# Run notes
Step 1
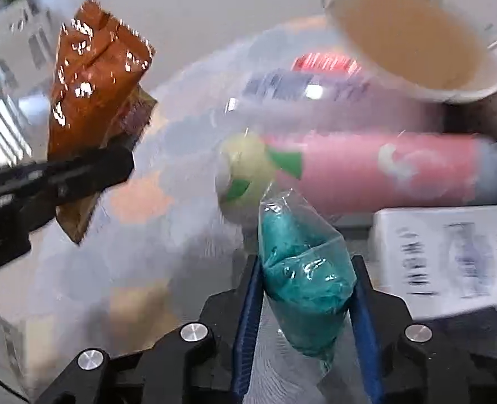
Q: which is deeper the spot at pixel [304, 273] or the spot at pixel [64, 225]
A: the spot at pixel [64, 225]
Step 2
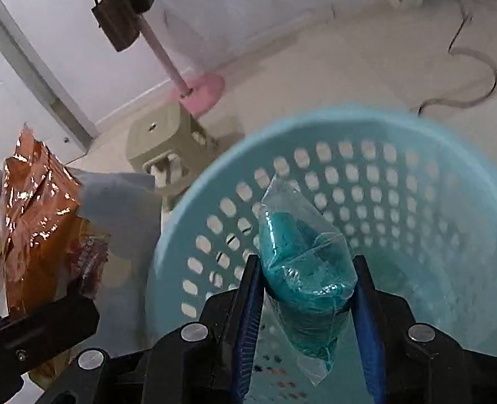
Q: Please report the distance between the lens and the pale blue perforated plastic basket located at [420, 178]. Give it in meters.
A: approximately 0.26 meters
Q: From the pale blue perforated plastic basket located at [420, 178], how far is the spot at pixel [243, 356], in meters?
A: approximately 0.23 meters
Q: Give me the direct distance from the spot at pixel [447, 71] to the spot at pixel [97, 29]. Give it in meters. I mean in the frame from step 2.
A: approximately 1.62 meters
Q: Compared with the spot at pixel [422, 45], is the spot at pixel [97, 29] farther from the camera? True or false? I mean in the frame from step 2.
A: true
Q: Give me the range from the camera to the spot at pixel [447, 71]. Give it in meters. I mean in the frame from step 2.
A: approximately 1.09 meters
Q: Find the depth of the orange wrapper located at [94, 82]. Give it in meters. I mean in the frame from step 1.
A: approximately 0.14 meters
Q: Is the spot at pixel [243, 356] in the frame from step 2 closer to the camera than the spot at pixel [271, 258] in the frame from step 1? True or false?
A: true
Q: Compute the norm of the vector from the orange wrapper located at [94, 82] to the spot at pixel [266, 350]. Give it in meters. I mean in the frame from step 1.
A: approximately 0.15 meters
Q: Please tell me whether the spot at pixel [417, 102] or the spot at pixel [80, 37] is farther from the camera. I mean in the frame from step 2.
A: the spot at pixel [80, 37]
